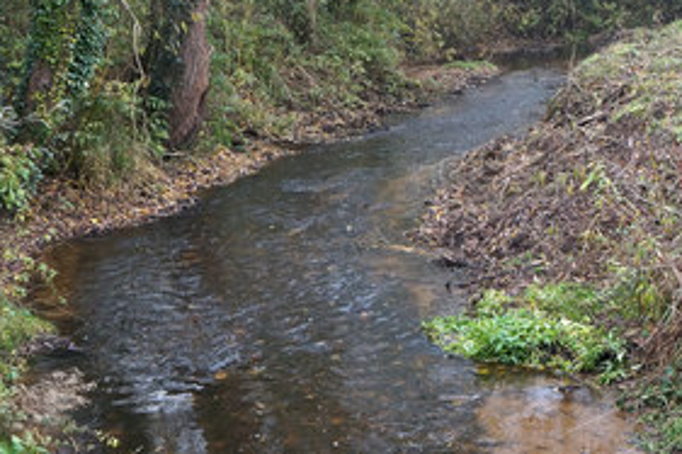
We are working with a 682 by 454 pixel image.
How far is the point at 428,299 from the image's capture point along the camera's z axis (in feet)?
29.8

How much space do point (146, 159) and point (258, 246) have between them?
3681 mm

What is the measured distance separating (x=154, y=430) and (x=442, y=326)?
266cm

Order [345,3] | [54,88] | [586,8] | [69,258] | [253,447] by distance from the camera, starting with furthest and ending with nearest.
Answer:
1. [586,8]
2. [345,3]
3. [54,88]
4. [69,258]
5. [253,447]

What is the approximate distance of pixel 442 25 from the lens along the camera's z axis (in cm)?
2641

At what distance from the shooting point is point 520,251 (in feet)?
32.3

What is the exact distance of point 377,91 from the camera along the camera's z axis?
69.8 feet

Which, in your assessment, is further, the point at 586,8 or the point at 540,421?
the point at 586,8

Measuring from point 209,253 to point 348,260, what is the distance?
66.1 inches

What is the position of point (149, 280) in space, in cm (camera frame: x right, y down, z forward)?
(-198, 56, 1021)

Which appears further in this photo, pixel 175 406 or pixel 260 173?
pixel 260 173

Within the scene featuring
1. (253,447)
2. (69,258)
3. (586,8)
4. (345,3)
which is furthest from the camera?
(586,8)

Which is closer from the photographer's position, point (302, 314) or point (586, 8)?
point (302, 314)

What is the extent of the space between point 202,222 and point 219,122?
4.29 meters

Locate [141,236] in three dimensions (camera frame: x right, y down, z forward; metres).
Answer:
(-2.41, 0.12, 11.99)

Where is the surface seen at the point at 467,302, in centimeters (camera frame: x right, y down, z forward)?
(113, 68, 888)

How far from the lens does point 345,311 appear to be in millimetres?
8921

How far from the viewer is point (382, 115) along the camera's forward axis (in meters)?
19.8

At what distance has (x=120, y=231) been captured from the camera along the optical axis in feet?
40.2

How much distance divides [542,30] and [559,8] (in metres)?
0.83

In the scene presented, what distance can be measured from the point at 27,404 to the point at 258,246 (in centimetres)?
489

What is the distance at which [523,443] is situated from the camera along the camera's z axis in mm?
6278

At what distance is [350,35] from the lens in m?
21.6
